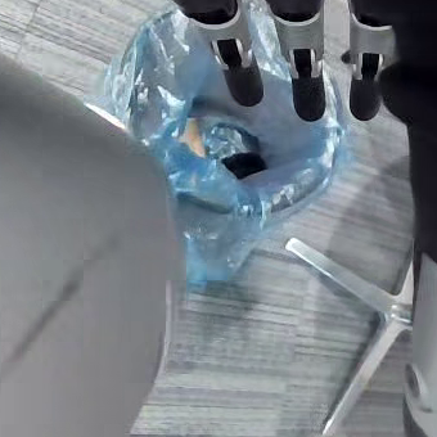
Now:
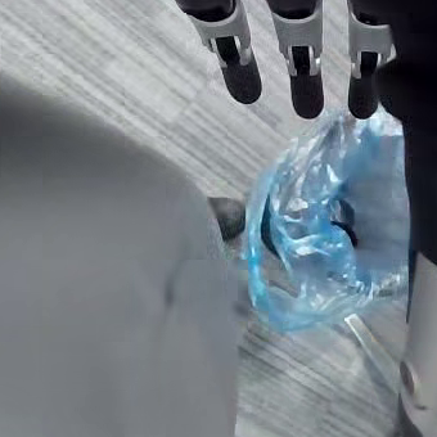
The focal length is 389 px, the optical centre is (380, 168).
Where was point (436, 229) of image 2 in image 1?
on the gripper
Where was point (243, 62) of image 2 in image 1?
on the gripper
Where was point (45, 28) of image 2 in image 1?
out of view
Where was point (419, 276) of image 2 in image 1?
on the gripper
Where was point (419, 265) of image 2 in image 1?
on the gripper
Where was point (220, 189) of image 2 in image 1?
hidden
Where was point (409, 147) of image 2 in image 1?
on the gripper
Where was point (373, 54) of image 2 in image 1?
on the gripper
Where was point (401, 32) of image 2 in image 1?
on the gripper
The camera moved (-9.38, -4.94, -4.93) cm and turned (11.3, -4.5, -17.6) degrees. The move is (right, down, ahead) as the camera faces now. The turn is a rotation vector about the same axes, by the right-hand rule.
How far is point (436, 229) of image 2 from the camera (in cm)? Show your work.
Match in image 1: it moves with the camera, so can't triangulate
Depth ≈ 6.4 cm
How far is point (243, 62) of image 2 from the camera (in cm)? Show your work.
Match in image 1: it moves with the camera, so can't triangulate
Depth ≈ 15.6 cm
